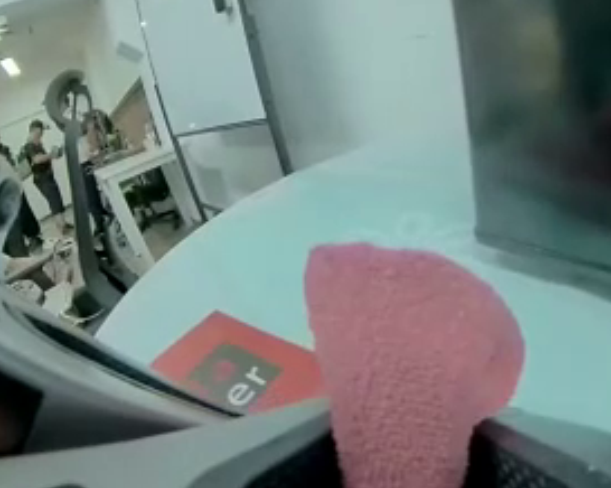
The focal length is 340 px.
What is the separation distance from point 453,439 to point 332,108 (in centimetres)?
122.4

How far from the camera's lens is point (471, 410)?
68 mm

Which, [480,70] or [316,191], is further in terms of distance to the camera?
[316,191]

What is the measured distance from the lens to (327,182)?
0.54m

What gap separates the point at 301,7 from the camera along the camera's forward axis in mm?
1059

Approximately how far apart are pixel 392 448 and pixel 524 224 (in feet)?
0.56

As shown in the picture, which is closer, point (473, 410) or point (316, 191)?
point (473, 410)

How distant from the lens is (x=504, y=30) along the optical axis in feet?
0.44

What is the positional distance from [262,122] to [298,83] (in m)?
0.33

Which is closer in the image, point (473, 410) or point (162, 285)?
point (473, 410)

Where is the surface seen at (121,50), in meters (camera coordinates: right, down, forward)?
(-1.509, -1.453, 2.431)

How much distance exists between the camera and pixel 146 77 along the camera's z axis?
247.2 cm

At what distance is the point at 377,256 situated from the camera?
8.2cm

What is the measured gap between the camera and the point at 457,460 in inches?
2.61

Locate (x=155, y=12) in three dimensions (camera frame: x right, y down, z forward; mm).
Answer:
(-760, -1047, 1420)

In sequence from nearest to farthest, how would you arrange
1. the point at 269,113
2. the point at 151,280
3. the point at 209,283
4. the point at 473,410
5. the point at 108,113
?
the point at 473,410, the point at 209,283, the point at 151,280, the point at 269,113, the point at 108,113

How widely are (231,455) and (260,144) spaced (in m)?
1.75

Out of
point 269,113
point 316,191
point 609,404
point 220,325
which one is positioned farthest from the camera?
point 269,113

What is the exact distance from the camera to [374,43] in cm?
89.3

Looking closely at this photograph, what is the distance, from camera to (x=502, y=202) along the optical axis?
0.19 metres

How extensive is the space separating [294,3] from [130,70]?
2242mm

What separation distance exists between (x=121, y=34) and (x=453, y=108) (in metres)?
2.68

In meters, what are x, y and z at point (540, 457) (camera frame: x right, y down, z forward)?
(0.046, 0.047, 0.053)
